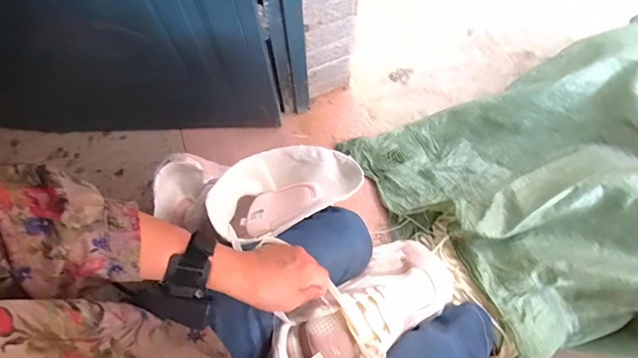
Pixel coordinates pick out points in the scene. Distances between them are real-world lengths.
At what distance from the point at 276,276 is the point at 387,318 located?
0.527ft

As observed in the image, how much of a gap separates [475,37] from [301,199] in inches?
41.11

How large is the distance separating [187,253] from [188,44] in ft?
1.79

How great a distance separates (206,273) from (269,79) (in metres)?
0.60

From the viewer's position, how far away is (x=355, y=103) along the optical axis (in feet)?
3.52

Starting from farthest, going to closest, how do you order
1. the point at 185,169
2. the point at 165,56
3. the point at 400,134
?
1. the point at 400,134
2. the point at 165,56
3. the point at 185,169

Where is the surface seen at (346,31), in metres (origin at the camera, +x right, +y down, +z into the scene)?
(0.065, -0.350, 0.879)

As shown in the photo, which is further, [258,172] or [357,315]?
[258,172]

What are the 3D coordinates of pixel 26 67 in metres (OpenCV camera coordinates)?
(-0.579, -0.221, 0.736)

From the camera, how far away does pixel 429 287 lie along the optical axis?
1.481ft

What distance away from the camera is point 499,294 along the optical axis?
0.75 metres

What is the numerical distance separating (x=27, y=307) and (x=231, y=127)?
2.727 ft

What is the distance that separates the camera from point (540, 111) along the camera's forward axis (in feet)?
2.85

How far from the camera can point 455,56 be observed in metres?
1.22

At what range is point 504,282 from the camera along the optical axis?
757mm

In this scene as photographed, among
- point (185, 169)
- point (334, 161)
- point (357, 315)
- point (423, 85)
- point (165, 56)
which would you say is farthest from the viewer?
point (423, 85)

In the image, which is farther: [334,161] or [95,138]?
[95,138]

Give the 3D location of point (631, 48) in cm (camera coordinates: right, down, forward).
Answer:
(69.4, -29.0, 82.5)

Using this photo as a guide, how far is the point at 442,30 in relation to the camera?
1274mm

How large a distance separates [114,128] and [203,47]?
445 millimetres

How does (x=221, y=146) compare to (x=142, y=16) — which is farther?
(x=221, y=146)

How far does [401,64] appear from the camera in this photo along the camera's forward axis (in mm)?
1173

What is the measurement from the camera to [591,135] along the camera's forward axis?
825 mm
